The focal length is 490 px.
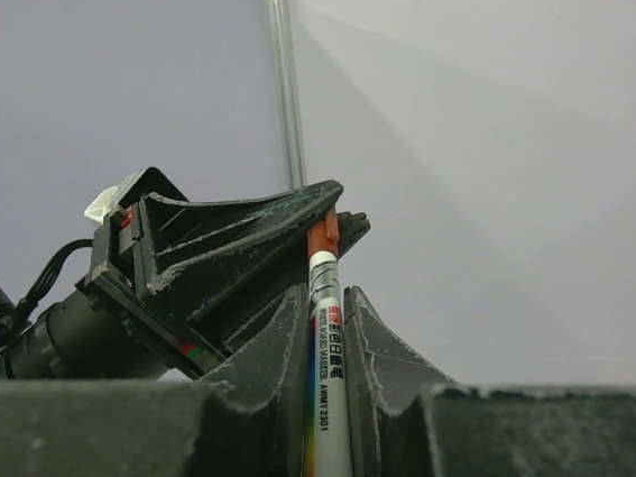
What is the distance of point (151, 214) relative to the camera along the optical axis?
0.230 m

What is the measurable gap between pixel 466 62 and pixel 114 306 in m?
0.675

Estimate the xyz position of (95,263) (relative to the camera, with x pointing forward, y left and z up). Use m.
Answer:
(0.204, 0.092, -0.010)

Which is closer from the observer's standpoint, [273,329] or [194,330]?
[273,329]

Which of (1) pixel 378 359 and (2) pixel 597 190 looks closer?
(1) pixel 378 359

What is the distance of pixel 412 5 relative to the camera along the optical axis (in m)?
0.759

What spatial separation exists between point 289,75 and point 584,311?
642mm

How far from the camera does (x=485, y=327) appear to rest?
2.526ft

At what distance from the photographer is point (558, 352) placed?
0.699 m

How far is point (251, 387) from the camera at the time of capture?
0.074 metres

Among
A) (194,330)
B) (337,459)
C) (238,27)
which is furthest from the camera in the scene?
(238,27)

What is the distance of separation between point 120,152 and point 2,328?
570mm

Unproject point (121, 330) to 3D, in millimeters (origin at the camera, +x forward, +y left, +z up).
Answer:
(205, 82, -39)

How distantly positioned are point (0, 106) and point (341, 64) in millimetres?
527

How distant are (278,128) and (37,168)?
17.13 inches

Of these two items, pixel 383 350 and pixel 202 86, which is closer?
pixel 383 350

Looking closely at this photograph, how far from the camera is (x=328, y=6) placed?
86.3 centimetres

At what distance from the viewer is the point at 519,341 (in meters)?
0.736

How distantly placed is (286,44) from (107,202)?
72.8 cm

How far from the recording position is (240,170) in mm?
896

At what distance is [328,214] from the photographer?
0.629 ft

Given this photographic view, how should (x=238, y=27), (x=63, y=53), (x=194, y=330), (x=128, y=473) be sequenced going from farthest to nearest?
(x=238, y=27)
(x=63, y=53)
(x=194, y=330)
(x=128, y=473)

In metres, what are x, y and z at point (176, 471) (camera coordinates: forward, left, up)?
(0.034, 0.010, -0.017)
